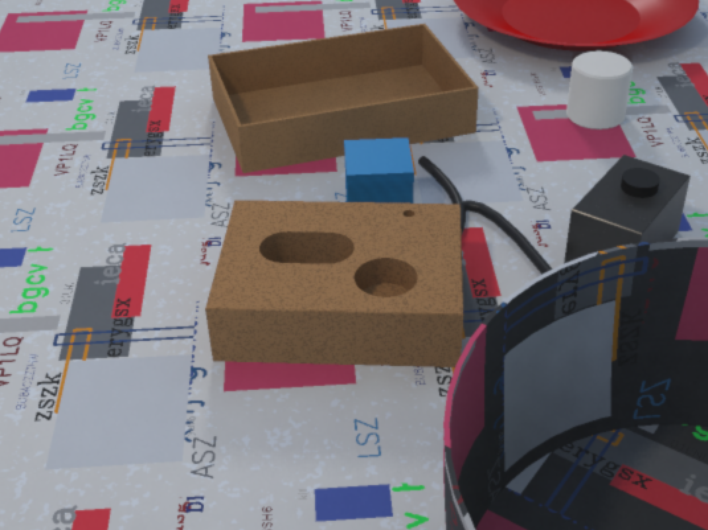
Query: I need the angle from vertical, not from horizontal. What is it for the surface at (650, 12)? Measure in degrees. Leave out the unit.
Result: 66
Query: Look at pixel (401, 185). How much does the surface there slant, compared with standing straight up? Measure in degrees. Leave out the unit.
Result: 0
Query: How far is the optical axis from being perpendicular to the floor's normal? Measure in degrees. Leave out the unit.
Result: 38
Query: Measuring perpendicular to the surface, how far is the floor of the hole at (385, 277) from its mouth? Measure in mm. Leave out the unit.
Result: 16
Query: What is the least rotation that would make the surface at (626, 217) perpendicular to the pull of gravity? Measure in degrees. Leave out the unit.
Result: 0
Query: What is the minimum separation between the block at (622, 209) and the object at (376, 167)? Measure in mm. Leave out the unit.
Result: 86
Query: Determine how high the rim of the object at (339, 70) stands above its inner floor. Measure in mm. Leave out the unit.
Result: 29
